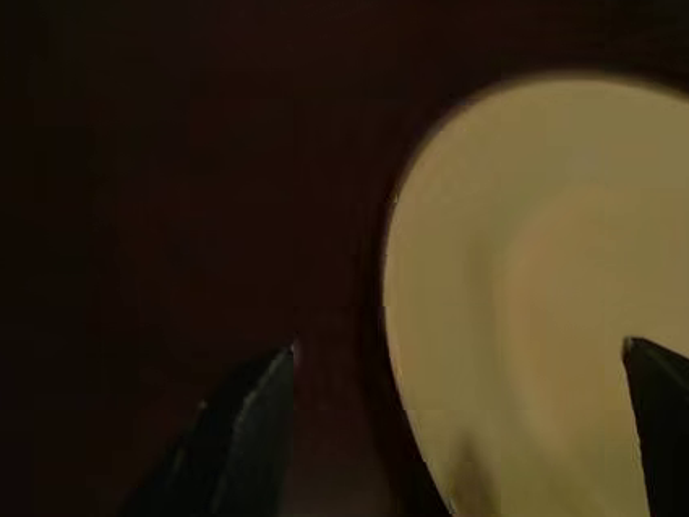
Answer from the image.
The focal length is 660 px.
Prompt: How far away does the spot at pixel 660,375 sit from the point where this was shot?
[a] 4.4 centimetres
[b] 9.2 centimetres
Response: [b]

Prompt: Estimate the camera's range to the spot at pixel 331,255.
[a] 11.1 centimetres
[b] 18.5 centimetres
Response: [b]

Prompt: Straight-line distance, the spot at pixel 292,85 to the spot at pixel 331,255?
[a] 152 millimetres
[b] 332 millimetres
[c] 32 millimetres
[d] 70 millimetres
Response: [d]

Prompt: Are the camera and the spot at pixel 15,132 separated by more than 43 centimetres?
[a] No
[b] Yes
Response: [a]

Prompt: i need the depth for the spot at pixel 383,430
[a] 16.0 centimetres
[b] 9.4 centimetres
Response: [a]

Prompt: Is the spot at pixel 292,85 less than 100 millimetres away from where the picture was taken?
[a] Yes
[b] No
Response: [b]

